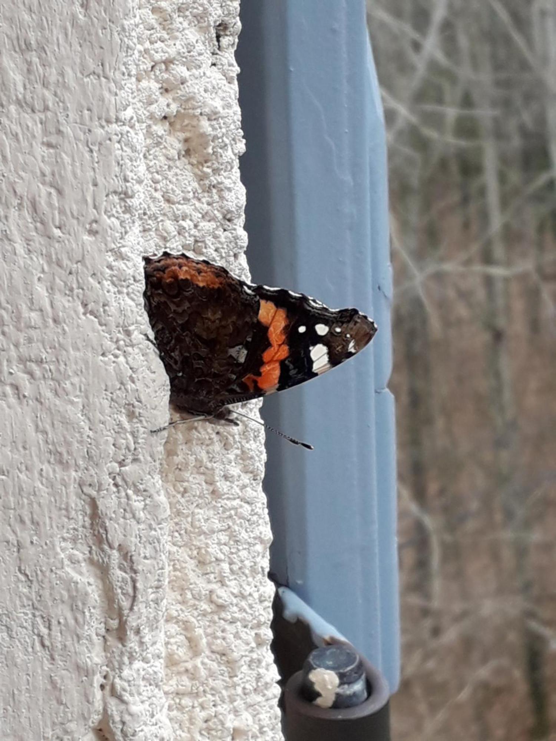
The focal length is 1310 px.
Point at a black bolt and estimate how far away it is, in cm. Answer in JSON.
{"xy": [334, 677], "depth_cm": 27.1}
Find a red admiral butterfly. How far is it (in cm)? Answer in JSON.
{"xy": [239, 334], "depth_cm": 20.9}
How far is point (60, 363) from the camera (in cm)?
19.2
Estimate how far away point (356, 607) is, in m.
0.334
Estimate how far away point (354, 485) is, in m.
0.329
